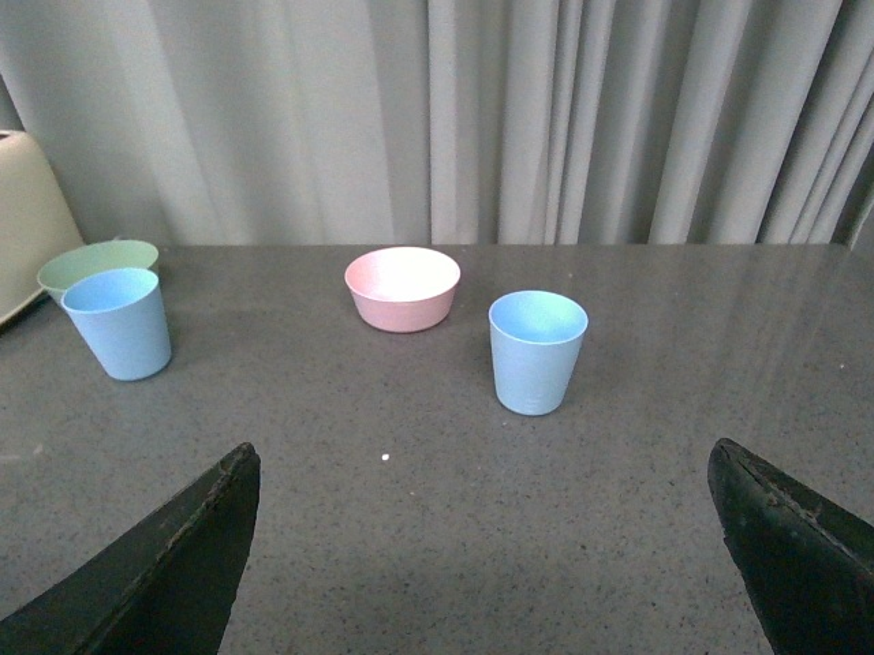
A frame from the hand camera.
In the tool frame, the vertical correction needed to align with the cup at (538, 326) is 162 millimeters down.
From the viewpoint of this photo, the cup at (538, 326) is 473 millimeters away.
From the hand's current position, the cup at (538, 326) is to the right.
